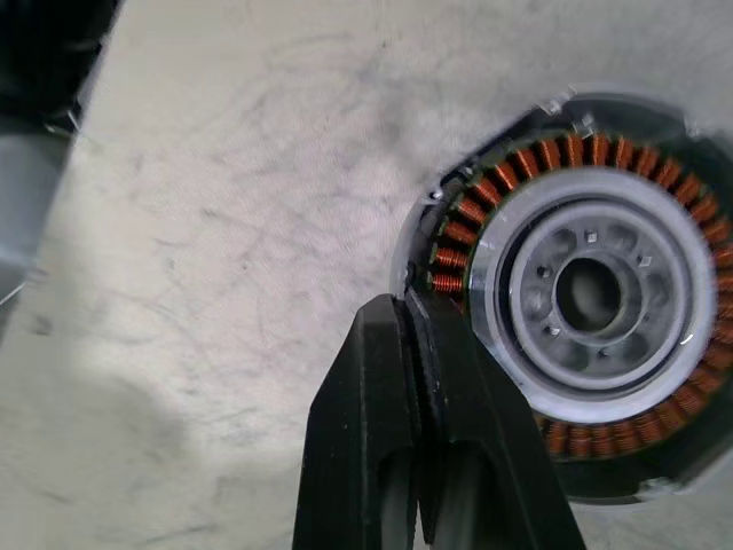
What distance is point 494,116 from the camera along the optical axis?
131 mm

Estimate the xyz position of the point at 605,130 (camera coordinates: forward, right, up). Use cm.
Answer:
(12.0, 6.5, 3.9)

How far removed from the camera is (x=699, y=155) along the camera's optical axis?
117mm

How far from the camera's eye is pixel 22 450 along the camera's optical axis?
13.2cm

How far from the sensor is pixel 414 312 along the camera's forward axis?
0.085 metres

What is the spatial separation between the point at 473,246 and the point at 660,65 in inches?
3.23

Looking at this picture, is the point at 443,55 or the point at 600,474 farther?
the point at 443,55

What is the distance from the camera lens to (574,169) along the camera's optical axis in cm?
10.9

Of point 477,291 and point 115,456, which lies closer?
point 477,291

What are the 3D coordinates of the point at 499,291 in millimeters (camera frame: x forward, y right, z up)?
(106, 33, -4)

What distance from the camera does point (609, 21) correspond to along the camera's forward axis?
132 millimetres

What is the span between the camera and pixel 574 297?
4.44 inches

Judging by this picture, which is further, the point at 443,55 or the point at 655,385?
the point at 443,55

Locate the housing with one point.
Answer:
[578, 292]

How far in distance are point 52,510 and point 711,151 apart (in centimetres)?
20.8

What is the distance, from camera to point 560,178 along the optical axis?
0.355ft

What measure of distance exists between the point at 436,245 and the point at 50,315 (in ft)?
0.379

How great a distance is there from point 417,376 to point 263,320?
2.82 inches
